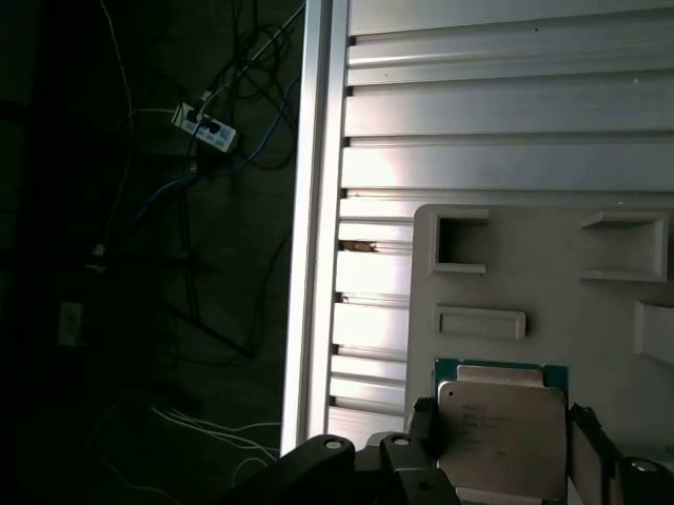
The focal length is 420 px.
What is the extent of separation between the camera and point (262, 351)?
1.098 m

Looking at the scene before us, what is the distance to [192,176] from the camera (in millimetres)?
1174

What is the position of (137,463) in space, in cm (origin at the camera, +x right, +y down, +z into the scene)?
(-57.0, 58.6, 119.2)

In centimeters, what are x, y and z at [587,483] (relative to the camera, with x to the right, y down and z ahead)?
(7.5, 6.7, 12.3)

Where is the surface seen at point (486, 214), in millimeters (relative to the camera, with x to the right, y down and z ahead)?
(92, -28, 254)

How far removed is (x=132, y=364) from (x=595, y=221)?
4.142 feet

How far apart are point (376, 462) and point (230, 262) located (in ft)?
3.456

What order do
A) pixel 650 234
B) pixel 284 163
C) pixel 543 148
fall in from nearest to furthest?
pixel 650 234, pixel 543 148, pixel 284 163

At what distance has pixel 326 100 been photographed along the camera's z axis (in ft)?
1.028

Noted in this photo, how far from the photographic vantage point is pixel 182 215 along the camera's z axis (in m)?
1.183

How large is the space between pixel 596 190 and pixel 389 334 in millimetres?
165

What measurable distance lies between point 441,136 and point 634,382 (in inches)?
7.80

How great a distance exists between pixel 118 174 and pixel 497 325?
127.6 cm

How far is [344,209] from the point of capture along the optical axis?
309mm

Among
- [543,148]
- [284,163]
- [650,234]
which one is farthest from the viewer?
[284,163]

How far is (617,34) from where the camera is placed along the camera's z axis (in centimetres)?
26.6

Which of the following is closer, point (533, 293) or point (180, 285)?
point (533, 293)

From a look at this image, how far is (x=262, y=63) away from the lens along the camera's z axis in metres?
1.119

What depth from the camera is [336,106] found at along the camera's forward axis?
1.016 feet

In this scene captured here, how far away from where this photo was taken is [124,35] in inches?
49.45

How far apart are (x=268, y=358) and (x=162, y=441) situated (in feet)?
1.339

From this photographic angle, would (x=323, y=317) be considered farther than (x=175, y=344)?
No
